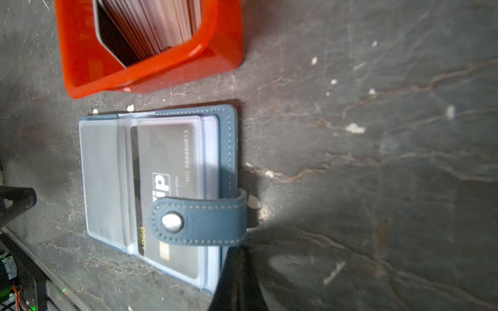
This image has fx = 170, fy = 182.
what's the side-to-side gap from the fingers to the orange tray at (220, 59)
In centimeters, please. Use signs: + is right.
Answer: -0.6
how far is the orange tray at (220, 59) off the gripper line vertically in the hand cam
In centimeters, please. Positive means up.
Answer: 8.8
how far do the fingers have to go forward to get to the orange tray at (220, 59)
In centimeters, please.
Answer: 2.0
